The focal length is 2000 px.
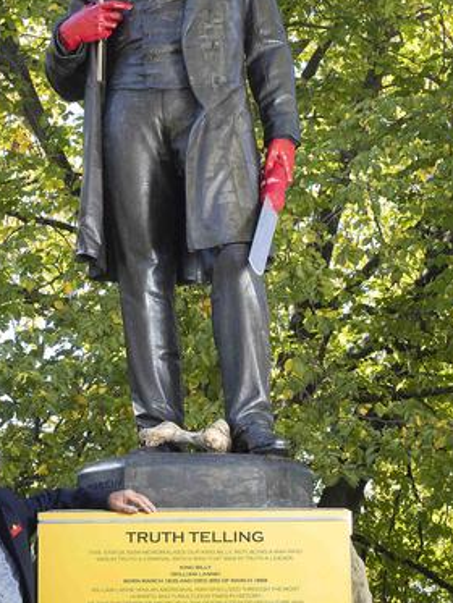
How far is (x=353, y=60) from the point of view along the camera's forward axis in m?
13.5

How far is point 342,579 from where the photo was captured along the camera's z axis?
18.0 ft

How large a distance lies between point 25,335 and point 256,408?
246 inches

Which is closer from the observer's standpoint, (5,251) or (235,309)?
(235,309)

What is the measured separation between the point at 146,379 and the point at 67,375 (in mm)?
5542

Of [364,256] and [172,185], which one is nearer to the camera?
[172,185]

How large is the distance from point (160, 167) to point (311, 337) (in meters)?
7.03

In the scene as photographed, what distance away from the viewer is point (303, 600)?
5473 millimetres

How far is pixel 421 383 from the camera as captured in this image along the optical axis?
13681mm

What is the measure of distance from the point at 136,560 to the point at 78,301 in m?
6.67

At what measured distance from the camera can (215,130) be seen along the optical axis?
20.1ft

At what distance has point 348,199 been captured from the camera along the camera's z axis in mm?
11996

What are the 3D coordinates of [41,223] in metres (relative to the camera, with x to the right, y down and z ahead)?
(-1.20, -0.50, 12.92)

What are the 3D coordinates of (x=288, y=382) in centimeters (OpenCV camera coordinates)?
(38, 49, 1222)

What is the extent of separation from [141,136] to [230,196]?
362 mm

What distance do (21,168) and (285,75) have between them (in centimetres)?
676

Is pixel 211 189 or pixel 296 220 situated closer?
pixel 211 189

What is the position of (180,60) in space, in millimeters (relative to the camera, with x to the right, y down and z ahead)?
(-144, -757, 6259)

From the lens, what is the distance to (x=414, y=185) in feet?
42.9

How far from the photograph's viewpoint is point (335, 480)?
1245 cm

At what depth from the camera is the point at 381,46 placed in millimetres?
13450
